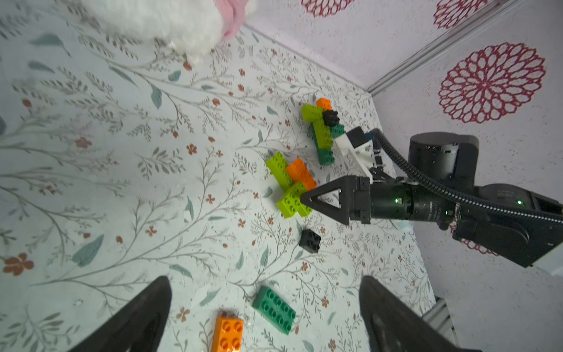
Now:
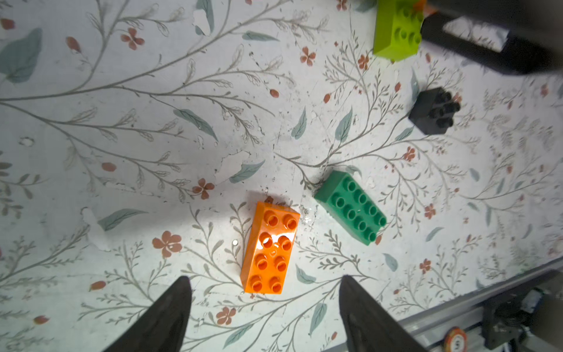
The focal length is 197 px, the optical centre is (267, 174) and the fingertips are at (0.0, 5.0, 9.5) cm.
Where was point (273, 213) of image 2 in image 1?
[227, 322]
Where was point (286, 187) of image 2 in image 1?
[234, 302]
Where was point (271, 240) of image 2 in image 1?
[227, 343]
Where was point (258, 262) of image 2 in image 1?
out of view
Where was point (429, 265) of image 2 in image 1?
[335, 344]
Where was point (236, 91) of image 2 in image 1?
[204, 248]
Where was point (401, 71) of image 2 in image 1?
[290, 221]
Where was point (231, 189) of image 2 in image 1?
[200, 311]
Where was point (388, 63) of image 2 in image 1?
[283, 219]
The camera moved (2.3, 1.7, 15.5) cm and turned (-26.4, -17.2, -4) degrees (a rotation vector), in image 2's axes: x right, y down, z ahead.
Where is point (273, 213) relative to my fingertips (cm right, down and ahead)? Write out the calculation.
In image 1: (227, 322)
Lens distortion: small, but non-square pixels can throw off triangulation
Depth ≈ 14.5 cm
Right of the camera ≈ 0.4 cm
Down from the camera ≈ 2.7 cm
From the fingertips = (right, down, depth) − fingertips = (0.4, 2.7, 14.5) − (0.0, 5.0, 9.5) = (0.4, -2.3, 5.0) cm
Between the fingers? no
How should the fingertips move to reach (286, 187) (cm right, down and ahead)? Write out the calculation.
In image 1: (234, 302)
Lens distortion: small
With the camera's turn undone = (234, 302) rotated by (26.4, 17.2, 4) degrees = (290, 196)
Parallax in y = 196 − 187 = 9 px, too small to triangulate
Depth ≈ 17.1 cm
Right of the camera = (x − centre x) × depth / focal length = (286 − 267) × 17.1 / 197 = 1.6 cm
Down from the camera = (y − centre y) × depth / focal length = (187 − 174) × 17.1 / 197 = 1.1 cm
From the fingertips = (right, down, depth) − fingertips = (1.6, 1.1, 17.1) − (0.0, 5.0, 9.5) = (1.6, -3.9, 7.6) cm
Between the fingers? no
